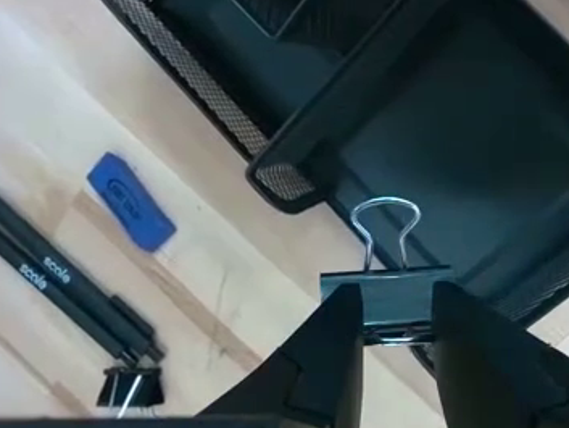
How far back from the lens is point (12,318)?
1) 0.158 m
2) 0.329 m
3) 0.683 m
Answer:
2
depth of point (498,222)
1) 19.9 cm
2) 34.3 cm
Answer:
1
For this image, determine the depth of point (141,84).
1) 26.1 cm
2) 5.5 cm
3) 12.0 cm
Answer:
1
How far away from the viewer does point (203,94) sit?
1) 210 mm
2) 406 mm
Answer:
1
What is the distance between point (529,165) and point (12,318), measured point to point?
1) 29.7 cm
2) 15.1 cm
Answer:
1
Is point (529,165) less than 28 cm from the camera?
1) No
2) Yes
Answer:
2
